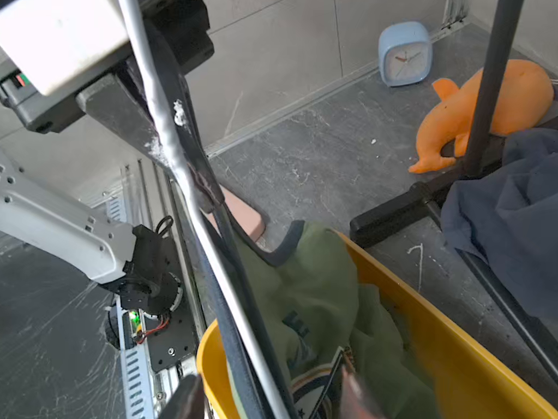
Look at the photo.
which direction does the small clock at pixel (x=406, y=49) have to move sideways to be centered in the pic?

left

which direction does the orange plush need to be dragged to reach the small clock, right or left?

left

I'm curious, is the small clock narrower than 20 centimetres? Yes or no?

yes

